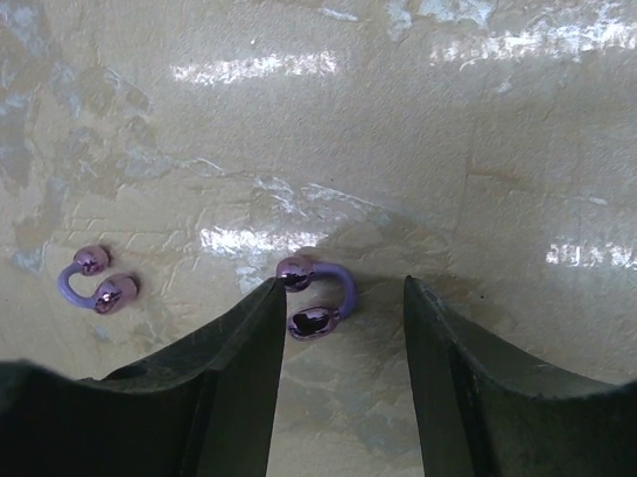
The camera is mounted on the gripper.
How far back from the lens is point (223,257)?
17.7 centimeters.
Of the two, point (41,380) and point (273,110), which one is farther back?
Point (273,110).
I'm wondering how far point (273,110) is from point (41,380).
12.9 centimeters.
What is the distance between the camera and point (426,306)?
11.2 centimeters.
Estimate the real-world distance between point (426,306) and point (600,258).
5.9 centimeters.
